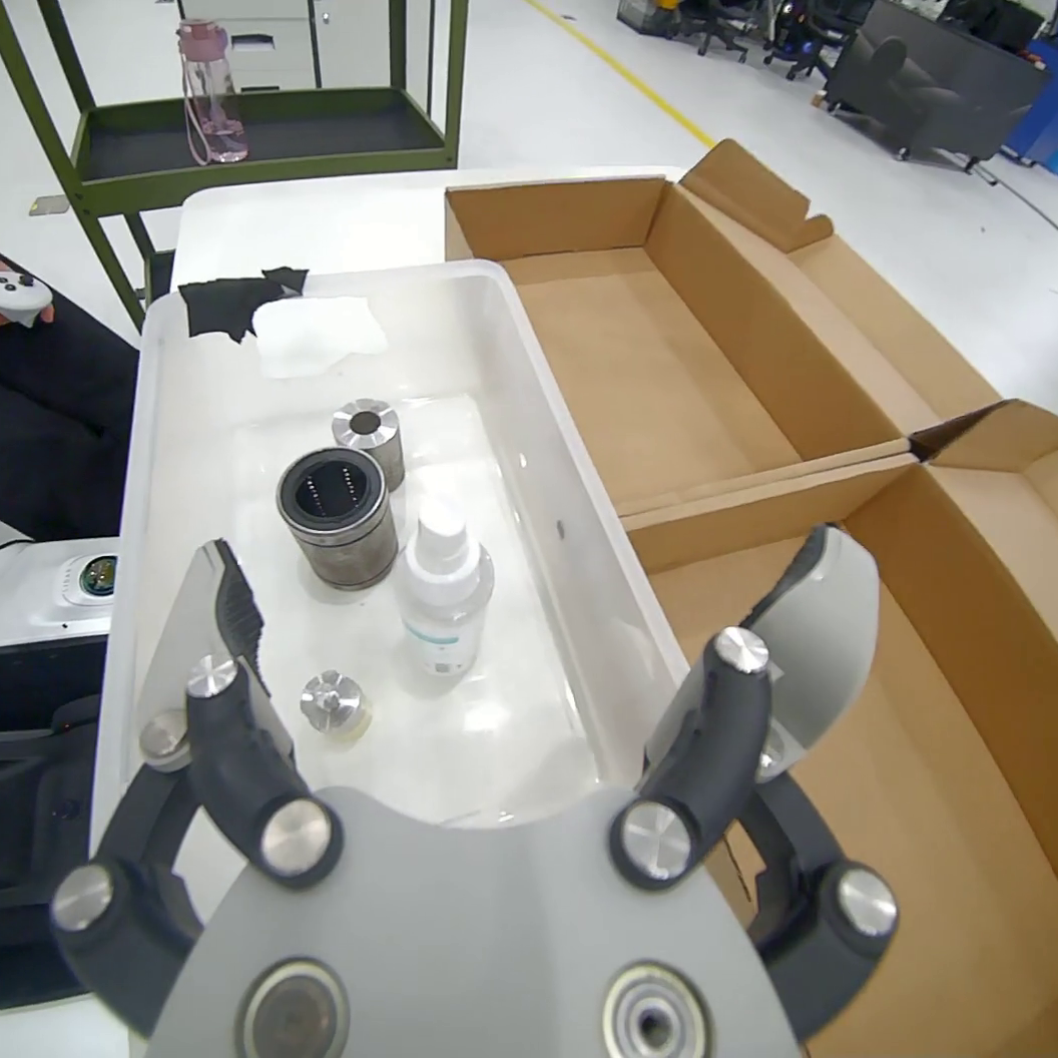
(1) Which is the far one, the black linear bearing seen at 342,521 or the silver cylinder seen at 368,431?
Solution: the silver cylinder
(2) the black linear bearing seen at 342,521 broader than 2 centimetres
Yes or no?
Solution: yes
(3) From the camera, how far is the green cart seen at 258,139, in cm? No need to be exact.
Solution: approx. 90 centimetres
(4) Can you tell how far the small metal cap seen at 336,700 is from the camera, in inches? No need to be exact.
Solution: approx. 8 inches
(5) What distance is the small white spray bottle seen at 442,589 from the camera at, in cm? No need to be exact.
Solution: approx. 17 centimetres
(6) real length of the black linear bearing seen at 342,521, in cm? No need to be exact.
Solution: approx. 8 centimetres
